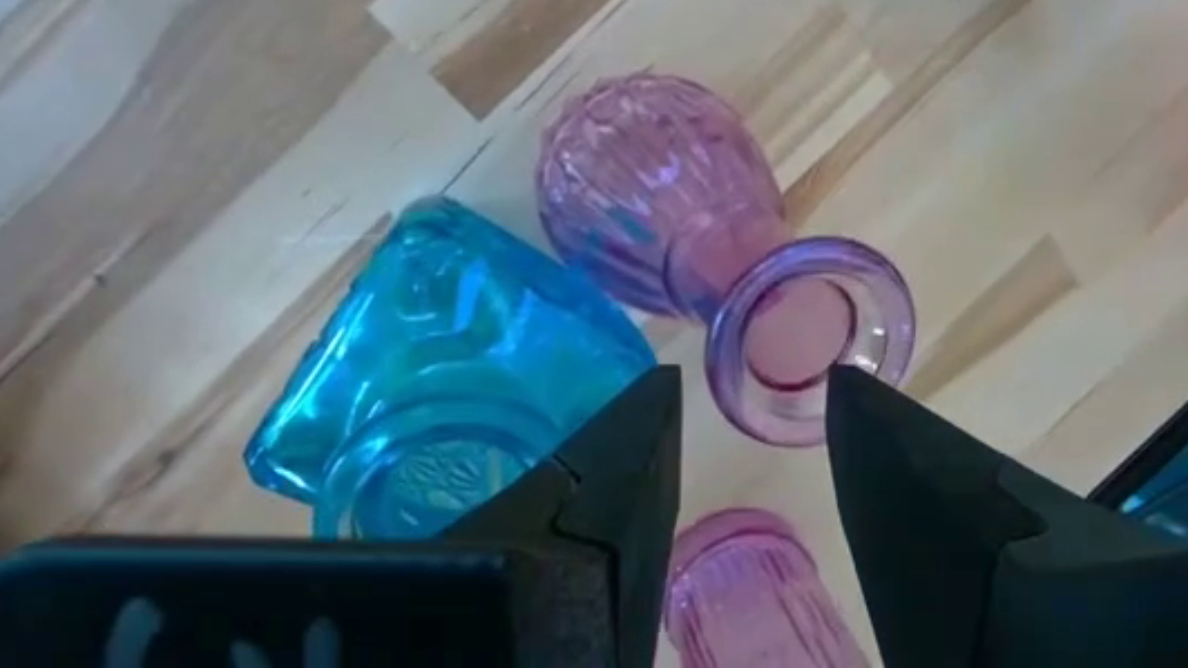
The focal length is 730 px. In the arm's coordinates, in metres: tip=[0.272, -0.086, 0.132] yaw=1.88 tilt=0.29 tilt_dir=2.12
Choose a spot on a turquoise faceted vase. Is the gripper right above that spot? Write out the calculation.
Turquoise faceted vase: pixel (438, 389)
Going straight down, the gripper lands at: (610, 214)
Gap right in the picture ≈ -0.050 m
Gap up in the picture ≈ -0.009 m
Picture right, in the arm's axes = (cos(yaw), sin(yaw)) = (cos(1.88), sin(1.88)) = (-0.304, 0.953)
Picture up, in the arm's axes = (-sin(yaw), cos(yaw)) = (-0.953, -0.304)
Move = gap right × picture right + gap up × picture up = -0.050 × (-0.304, 0.953) + (-0.009) × (-0.953, -0.304) = (0.024, -0.045) m
New position = tip + move = (0.272, -0.086) + (0.024, -0.045) = (0.296, -0.131) m
Distance to move = √(0.024² + (-0.045)²) = 0.051 m
Lined up (within 0.02 m)? 0.051 ≥ 0.02, so no
